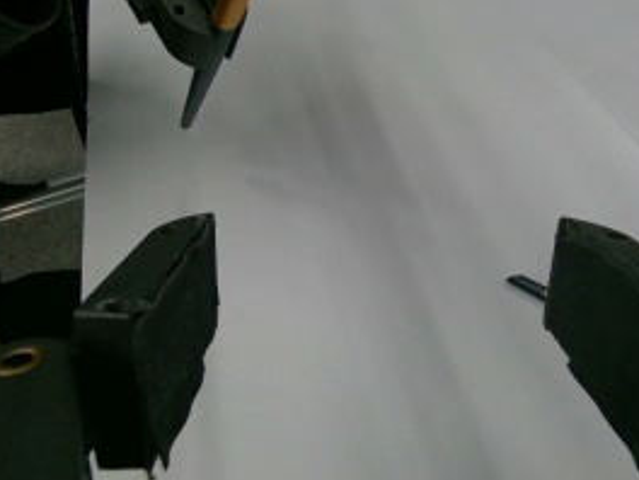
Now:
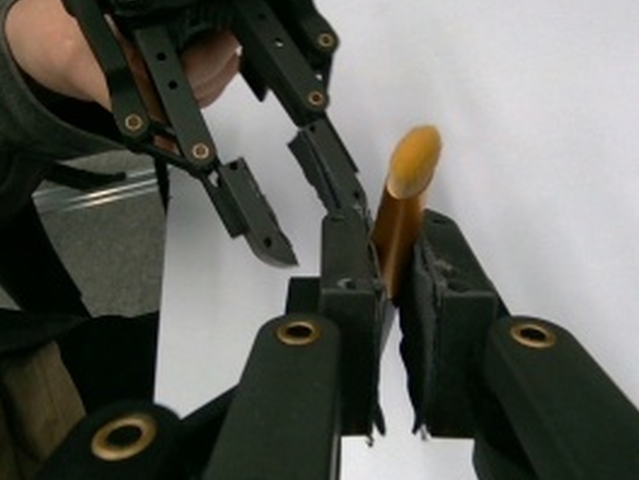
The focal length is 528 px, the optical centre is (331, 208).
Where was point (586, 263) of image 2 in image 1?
[508, 125]
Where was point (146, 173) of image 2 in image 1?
[70, 180]
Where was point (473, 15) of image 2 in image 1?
out of view
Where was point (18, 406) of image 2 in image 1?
out of view
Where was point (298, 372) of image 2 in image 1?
on the gripper
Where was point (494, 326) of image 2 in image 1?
on the gripper
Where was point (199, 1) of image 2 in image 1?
out of view
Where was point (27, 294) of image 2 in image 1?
out of view
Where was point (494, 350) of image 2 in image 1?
on the gripper
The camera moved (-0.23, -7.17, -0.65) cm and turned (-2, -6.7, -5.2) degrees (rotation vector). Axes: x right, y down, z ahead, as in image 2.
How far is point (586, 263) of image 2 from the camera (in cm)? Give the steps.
Match in image 1: (508, 125)
Lens distortion: small
Without the rotation = (508, 125) rotated by (2, 6.7, 5.2) degrees = (589, 122)
Shift in y = 122 - 263 = -141 px
Pixels from centre = 122 - 208 = -86 px
Depth = (focal length * move down - pixels from centre * move ahead) / shift = (528 * (-7.17) - (-86) * (-0.65)) / (-141) = (-3785.76 - 55.9) / (-141) = -3841.66 / (-141) = 27.2 cm
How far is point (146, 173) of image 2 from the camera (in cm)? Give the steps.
Match in image 1: (70, 180)
Lens distortion: small
Without the rotation = (70, 180) rotated by (2, 6.7, 5.2) degrees = (146, 143)
Shift in y = 143 - 173 = -30 px
Pixels from centre = 143 - 208 = -65 px
Depth = (focal length * move down - pixels from centre * move ahead) / shift = (528 * (-7.17) - (-65) * (-0.65)) / (-30) = (-3785.76 - 42.25) / (-30) = -3828.01 / (-30) = 127.6 cm
